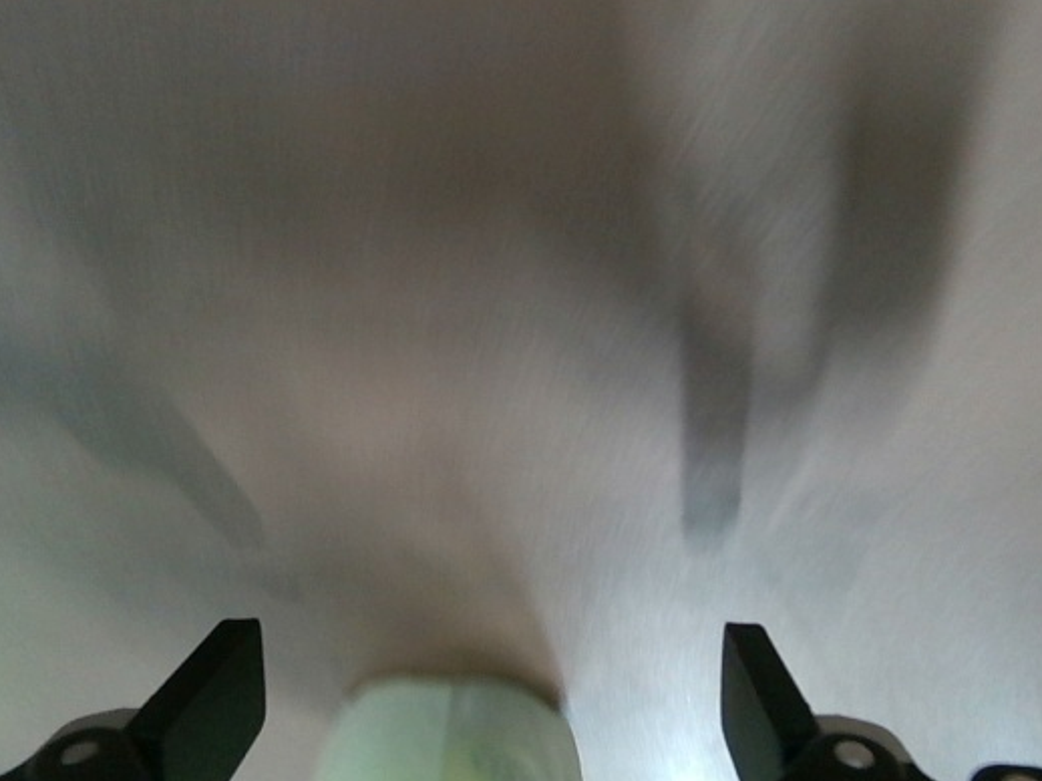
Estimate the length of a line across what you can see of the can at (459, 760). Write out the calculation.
Actual size ≈ 7.0 cm
Opposite edges: (318, 760), (578, 760)
Size in pixels = 578 − 318 = 260 px
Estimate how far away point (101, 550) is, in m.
0.172
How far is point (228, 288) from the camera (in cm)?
12.5
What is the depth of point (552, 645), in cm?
19.4
